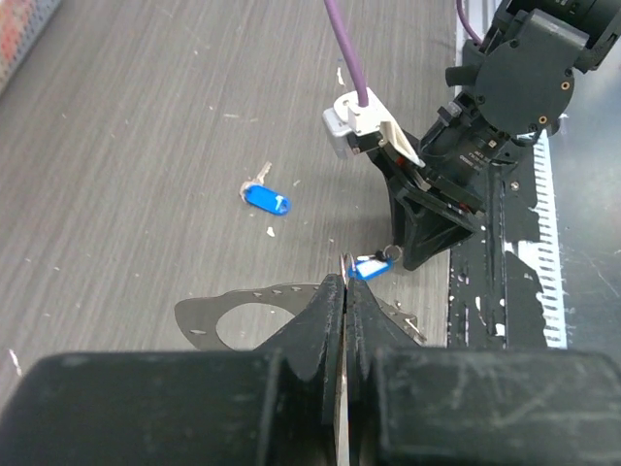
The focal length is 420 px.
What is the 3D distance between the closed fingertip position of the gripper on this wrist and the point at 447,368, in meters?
0.116

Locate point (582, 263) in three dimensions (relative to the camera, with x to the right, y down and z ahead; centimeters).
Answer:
(30.8, 3.5, 44.5)

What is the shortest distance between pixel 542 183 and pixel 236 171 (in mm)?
364

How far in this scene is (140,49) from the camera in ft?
1.725

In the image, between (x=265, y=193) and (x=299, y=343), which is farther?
(x=265, y=193)

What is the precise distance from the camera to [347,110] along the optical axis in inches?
11.94

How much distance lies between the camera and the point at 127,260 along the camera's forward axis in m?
0.416

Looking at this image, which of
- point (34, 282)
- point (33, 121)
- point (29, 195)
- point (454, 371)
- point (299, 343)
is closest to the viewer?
point (454, 371)

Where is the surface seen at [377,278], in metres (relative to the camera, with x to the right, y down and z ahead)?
(0.070, 0.046, 0.425)

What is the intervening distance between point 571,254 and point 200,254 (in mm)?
404

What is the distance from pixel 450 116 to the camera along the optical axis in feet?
1.066

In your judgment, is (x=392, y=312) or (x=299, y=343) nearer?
(x=299, y=343)

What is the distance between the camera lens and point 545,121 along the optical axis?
0.241 m

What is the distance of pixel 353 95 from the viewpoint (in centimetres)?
31.1

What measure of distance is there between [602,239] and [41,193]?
0.609 m

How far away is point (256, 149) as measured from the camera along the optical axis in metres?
0.479

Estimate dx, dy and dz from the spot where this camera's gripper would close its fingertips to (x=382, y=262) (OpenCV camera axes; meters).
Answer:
(0.064, 0.012, 0.281)

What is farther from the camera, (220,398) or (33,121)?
(33,121)

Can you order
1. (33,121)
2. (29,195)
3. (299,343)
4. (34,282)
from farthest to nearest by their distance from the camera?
1. (33,121)
2. (29,195)
3. (34,282)
4. (299,343)

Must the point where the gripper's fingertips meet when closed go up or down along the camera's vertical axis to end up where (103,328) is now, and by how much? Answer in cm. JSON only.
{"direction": "down", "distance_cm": 6.6}

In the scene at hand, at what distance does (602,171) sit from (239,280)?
1.532 ft

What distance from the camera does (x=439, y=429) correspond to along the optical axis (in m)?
0.030

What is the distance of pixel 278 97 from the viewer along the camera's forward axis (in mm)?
512

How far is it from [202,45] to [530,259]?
18.51 inches

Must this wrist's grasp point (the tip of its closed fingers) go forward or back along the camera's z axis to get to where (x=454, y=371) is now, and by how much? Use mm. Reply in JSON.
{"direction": "back", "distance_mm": 116}

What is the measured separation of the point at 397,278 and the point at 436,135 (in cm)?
15.7

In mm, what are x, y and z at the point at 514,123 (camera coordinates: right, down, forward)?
(126, -67, 247)
